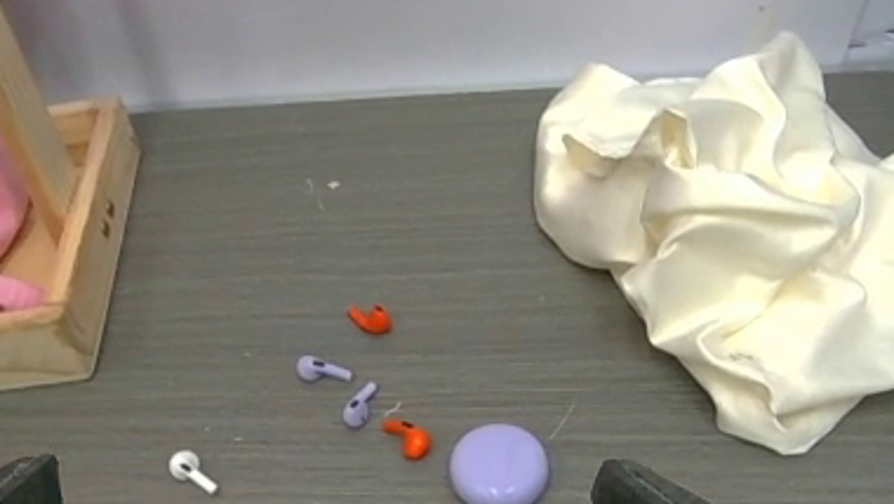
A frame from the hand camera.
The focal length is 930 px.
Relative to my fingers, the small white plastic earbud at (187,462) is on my left.
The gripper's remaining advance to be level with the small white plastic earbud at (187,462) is 20.1 centimetres.
